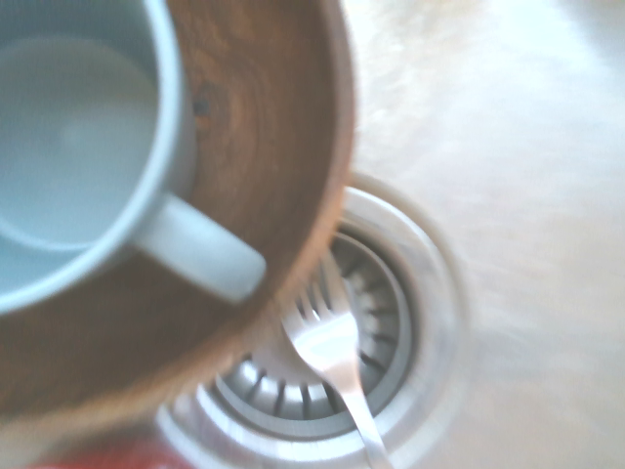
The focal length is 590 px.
I'd like the distance from the camera to the spot at pixel <519, 115>. (Unit: cm) Answer in a sentence.
I'd estimate 22.2 centimetres.
Tell me how far it is between the spot at pixel <502, 88> and the spot at pixel <519, 115>. (Unit: cm) Tell me briefly.
Approximately 1.2 centimetres.
please estimate depth for the spot at pixel <380, 19>
(Unit: cm) Answer in a sentence.
The depth is 22.1 centimetres.
